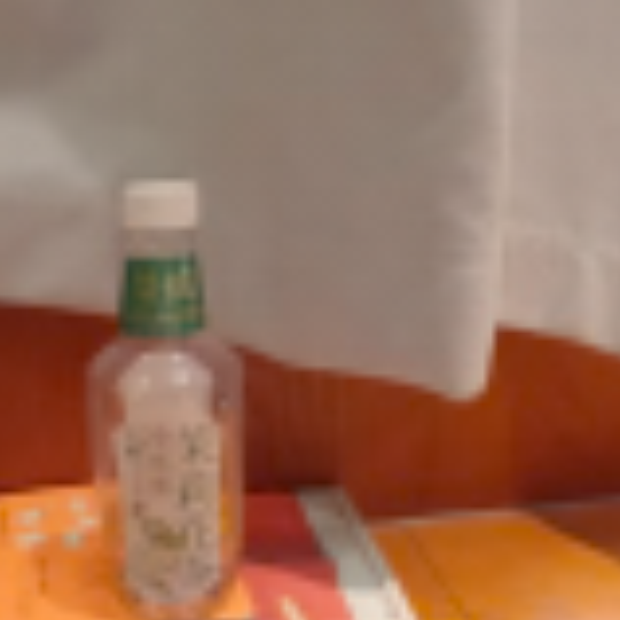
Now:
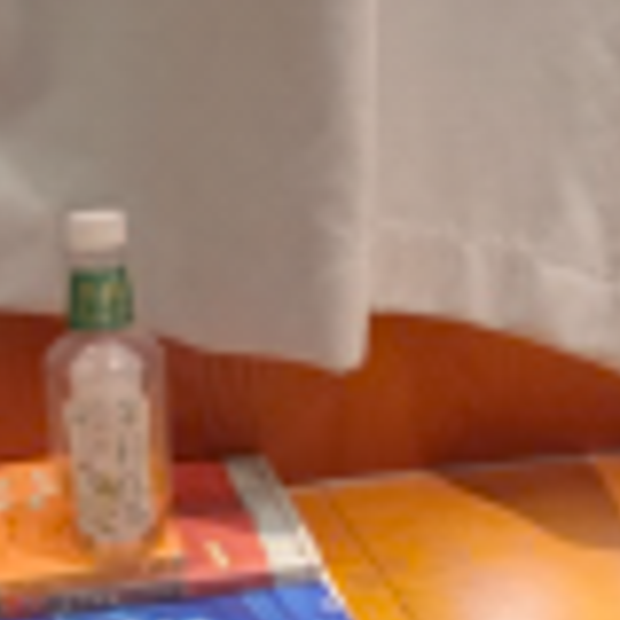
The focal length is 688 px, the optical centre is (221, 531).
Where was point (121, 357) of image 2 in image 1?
[187, 372]
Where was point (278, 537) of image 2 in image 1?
[364, 593]
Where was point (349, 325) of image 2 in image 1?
[474, 341]
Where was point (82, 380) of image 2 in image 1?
[137, 400]
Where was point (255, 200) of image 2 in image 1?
[361, 178]
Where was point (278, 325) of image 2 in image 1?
[385, 338]
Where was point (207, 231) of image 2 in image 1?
[298, 216]
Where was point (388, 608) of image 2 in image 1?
out of view
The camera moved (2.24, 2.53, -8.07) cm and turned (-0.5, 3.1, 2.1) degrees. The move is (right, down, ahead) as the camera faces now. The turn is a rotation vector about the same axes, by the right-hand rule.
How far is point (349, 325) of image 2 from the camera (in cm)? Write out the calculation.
Same point in image 1: (474, 341)
Lens distortion: too large to triangulate
Estimated depth ≈ 36.9 cm
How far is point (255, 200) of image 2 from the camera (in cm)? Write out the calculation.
Same point in image 1: (361, 178)
Lens distortion: too large to triangulate
Estimated depth ≈ 34.9 cm
